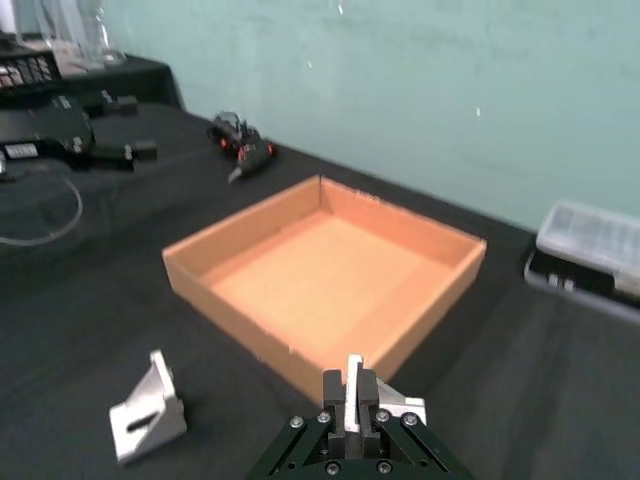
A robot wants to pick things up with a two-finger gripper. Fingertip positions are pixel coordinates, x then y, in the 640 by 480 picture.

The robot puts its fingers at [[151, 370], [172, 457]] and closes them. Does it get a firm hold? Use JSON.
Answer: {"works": true}

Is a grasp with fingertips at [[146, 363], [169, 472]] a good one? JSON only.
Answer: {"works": true}

